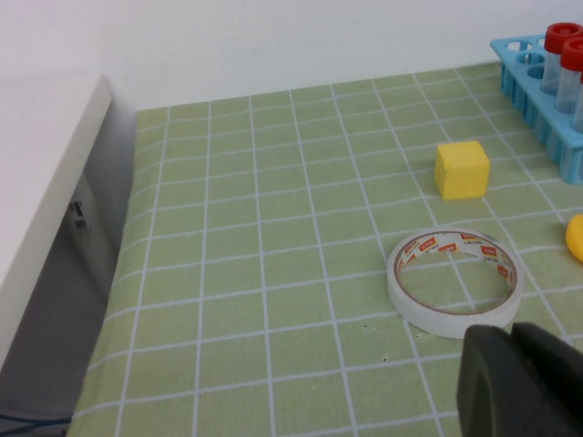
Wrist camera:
Prompt: Camera distance of pixel (192,238)?
Response: 52.4 centimeters.

Prompt: depth of pixel (2,254)
Response: 43.7 centimeters.

Prompt: What is the range offset of pixel (225,112) behind the tape roll at pixel (455,282)?
Response: 27.0 centimeters.

